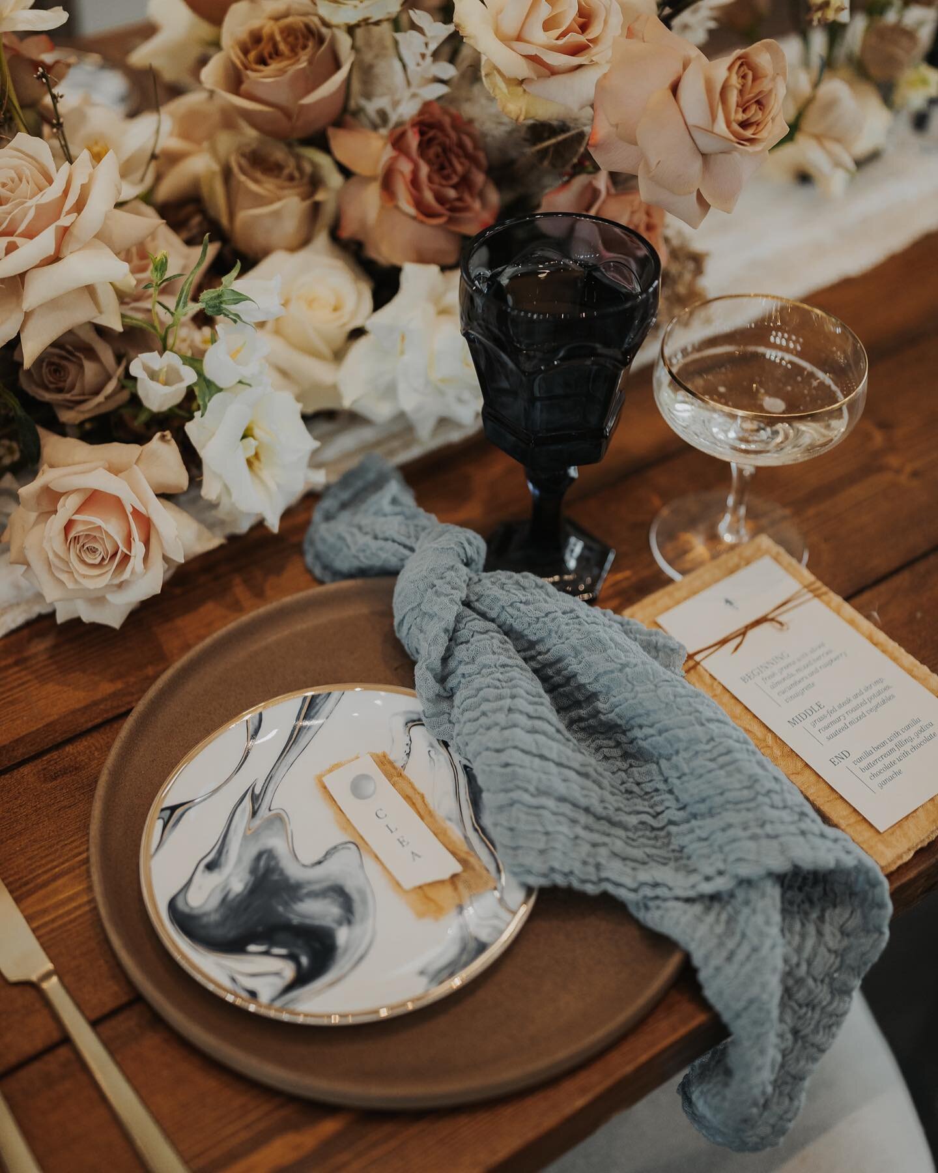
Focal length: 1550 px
the brown ceramic charger plate near (x=419, y=1048) camera depth = 24 in
Euclidean the black goblet near (x=555, y=367)–the brown ceramic charger plate near (x=419, y=1048) = 12 in
which farther the black goblet near (x=555, y=367) vs the spot at pixel (x=903, y=384) = The spot at pixel (x=903, y=384)
the spot at pixel (x=174, y=810) depth (from camera) = 27 in
the garden rose bloom near (x=688, y=117) distance from viewpoint = 27 in
the spot at pixel (x=572, y=381) z-depth = 28 in
